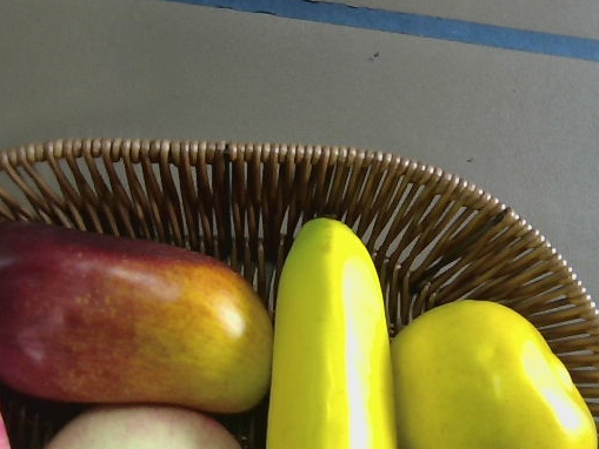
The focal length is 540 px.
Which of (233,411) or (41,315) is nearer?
(41,315)

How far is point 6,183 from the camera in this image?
0.656ft

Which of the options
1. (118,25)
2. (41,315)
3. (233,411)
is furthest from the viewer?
(118,25)

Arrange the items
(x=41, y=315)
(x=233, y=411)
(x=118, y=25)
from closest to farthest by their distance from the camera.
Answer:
(x=41, y=315) → (x=233, y=411) → (x=118, y=25)

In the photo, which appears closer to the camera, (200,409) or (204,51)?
(200,409)

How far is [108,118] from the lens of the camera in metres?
0.24

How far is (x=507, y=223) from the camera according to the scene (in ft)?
0.67

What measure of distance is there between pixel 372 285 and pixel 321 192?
0.04 meters

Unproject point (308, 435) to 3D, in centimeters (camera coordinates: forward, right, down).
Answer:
(15.4, 0.3, 6.0)

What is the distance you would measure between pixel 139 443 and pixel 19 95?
0.16 m

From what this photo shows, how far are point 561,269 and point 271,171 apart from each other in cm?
11.5

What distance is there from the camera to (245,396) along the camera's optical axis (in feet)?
0.61

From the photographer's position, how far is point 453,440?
6.67 inches

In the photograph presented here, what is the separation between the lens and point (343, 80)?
0.25 metres

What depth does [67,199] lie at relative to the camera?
0.21 meters

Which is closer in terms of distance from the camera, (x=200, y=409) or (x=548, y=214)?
(x=200, y=409)

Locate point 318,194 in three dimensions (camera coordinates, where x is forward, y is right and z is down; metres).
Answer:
(0.213, 0.007, -0.012)

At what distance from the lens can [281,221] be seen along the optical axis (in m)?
0.23

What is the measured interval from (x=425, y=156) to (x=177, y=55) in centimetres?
12.1

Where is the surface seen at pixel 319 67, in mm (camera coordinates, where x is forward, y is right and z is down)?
(248, 9, -71)

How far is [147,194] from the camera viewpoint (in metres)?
0.21

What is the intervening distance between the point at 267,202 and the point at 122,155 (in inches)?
2.24

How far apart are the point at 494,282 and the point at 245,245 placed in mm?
104
